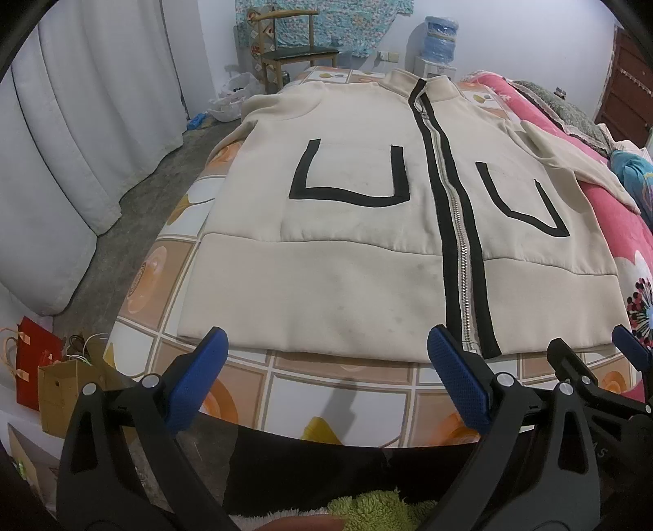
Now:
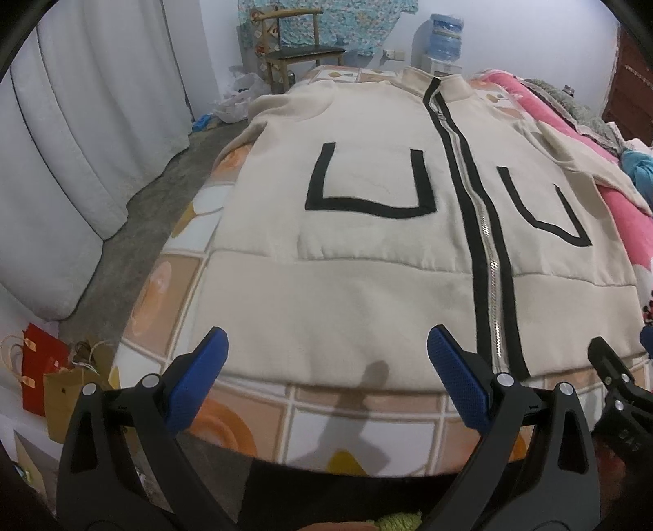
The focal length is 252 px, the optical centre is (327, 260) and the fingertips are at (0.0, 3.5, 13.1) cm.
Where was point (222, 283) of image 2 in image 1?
[211, 263]
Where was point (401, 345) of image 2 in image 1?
[372, 318]
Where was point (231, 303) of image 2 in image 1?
[219, 281]
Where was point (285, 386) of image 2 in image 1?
[265, 353]
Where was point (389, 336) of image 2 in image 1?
[361, 310]
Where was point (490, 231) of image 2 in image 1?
[462, 219]
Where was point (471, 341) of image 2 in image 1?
[441, 318]
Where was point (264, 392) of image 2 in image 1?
[246, 360]
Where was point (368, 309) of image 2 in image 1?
[342, 285]
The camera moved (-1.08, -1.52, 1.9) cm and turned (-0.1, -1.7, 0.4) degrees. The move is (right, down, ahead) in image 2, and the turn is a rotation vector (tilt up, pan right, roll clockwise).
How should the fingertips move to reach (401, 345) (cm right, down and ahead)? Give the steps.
In image 1: (372, 318)
Lens distortion: too large to triangulate
Estimated depth ≈ 15.0 cm
Right of the camera ≈ 4.7 cm
Down from the camera ≈ 5.4 cm
From the fingertips = (right, down, depth) - fingertips = (4.7, 5.4, 15.0) - (0.0, 3.5, 13.1) = (4.7, 1.9, 1.9) cm
Is that point where the fingertips would close? no
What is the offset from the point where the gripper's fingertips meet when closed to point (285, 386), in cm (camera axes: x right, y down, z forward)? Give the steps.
In image 1: (265, 353)
Lens distortion: too large to triangulate
Estimated depth ≈ 14.7 cm
Right of the camera ≈ -2.7 cm
Down from the camera ≈ 8.1 cm
From the fingertips = (right, down, depth) - fingertips = (-2.7, 8.1, 14.7) - (0.0, 3.5, 13.1) = (-2.7, 4.6, 1.6) cm
Is that point where the fingertips would close? no
